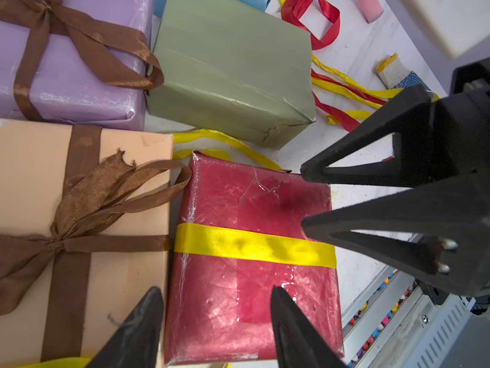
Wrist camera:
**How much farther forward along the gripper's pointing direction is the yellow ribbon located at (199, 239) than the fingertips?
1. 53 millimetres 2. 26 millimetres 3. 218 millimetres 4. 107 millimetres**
1

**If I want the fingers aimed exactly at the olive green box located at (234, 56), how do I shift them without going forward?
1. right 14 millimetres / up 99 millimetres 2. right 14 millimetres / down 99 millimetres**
1

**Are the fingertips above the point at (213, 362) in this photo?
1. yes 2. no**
1

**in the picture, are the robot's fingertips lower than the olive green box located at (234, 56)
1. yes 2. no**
1

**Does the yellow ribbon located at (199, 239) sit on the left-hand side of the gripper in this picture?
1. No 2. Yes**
2

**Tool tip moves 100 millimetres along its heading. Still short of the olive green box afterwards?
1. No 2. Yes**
2

